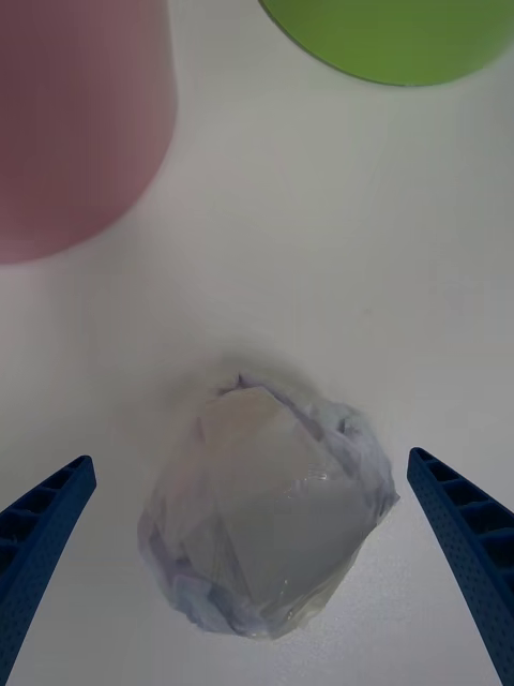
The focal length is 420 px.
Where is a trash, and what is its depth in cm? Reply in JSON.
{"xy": [262, 506], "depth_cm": 10.2}
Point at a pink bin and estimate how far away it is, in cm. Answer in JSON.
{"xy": [85, 113], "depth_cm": 11.7}
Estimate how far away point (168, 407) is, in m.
0.17
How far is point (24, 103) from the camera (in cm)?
10.0
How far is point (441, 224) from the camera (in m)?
0.19
